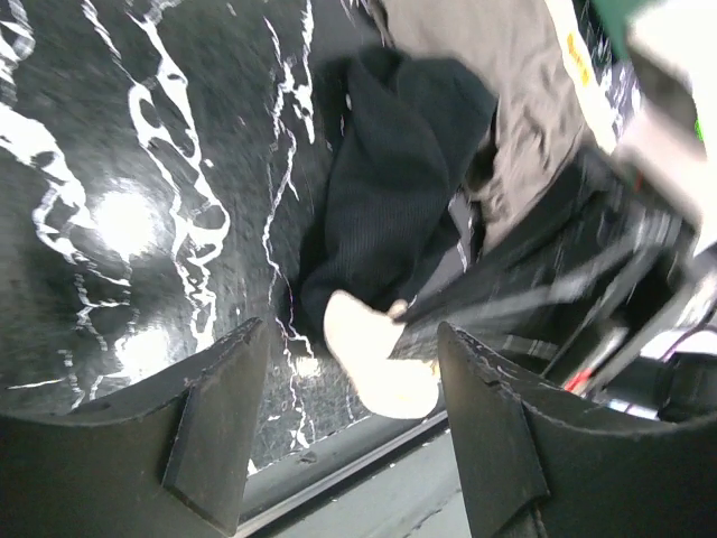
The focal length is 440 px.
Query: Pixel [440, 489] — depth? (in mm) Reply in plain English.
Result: The camera sees pixel [440, 489] at a depth of 345 mm.
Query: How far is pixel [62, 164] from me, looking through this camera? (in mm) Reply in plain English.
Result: The distance from the camera to pixel [62, 164] is 163 mm.
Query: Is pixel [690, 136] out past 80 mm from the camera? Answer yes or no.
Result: Yes.
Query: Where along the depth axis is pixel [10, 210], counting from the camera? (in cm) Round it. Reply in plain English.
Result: The z-distance from the camera to pixel [10, 210] is 15 cm.
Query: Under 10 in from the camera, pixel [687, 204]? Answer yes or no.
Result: Yes.
